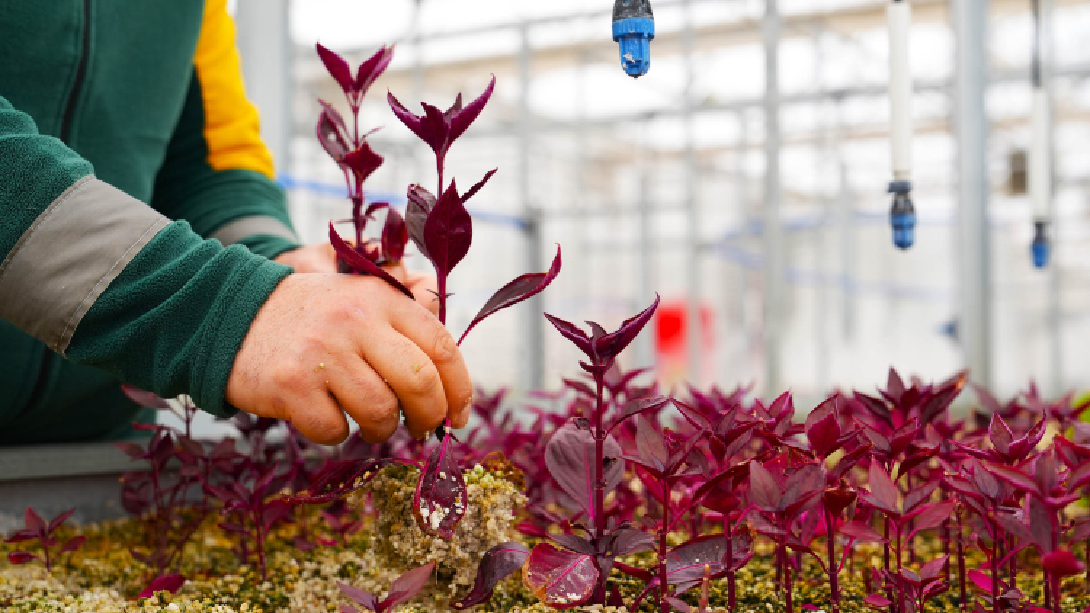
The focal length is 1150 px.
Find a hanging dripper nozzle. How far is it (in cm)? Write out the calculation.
Position in the image: (903, 215)
Endpoints: (900, 182), (904, 247)
Apparent size = √((904 - 900)² + (247 - 182)²) = 65 px
Physical size ≈ 6.0 cm
Depth = focal length × physical size / apparent size = 1150 × 6.0 / 65 = 106.2 cm
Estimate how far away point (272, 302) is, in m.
0.641
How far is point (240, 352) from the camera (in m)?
0.636
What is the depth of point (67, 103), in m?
0.921
